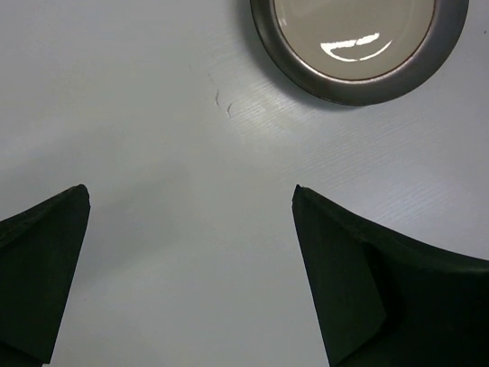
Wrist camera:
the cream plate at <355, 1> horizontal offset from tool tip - 0.166m to the right.
